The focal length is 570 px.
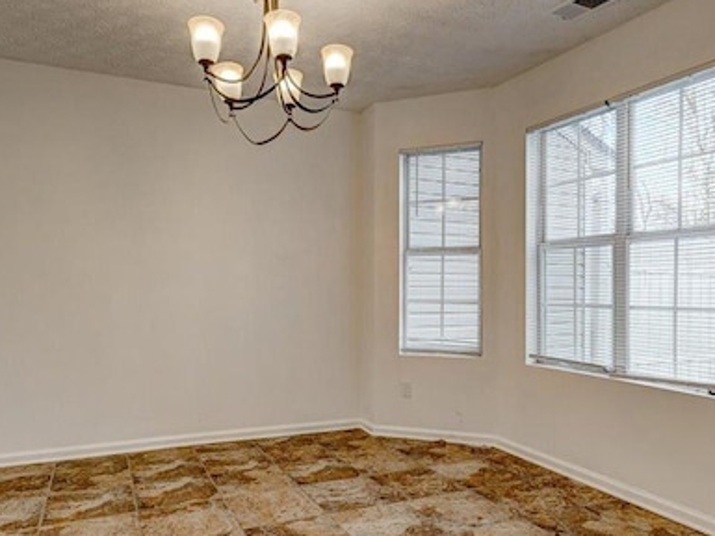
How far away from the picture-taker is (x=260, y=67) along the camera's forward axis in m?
4.05

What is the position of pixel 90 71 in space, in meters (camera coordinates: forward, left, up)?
(4.09, 1.90, 1.39)

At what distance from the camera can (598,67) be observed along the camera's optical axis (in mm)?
3605

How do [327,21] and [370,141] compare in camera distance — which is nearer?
[327,21]

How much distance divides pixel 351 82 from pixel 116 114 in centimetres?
174

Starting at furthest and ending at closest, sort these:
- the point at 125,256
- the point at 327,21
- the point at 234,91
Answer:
the point at 125,256
the point at 327,21
the point at 234,91

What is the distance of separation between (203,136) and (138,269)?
3.77 feet

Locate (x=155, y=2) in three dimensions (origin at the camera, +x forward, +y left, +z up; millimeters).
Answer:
(3113, 1086, 1415)

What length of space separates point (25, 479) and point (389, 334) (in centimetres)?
276

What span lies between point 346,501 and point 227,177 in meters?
2.64

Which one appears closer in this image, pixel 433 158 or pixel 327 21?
pixel 327 21

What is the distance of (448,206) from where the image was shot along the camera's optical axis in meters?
4.67

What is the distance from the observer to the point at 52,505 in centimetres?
310

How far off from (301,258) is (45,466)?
242 cm

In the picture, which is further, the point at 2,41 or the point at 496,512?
the point at 2,41

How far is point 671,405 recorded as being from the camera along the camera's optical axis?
3066 millimetres

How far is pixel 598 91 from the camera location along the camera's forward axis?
360 cm

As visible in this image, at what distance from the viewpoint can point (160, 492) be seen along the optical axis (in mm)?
3322

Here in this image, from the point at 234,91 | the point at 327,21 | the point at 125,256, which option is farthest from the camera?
the point at 125,256

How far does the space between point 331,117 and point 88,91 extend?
6.21 feet

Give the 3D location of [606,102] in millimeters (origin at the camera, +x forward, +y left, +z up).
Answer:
(3542, -1503, 994)

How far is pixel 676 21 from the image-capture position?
10.3 feet

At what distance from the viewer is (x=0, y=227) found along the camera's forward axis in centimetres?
384
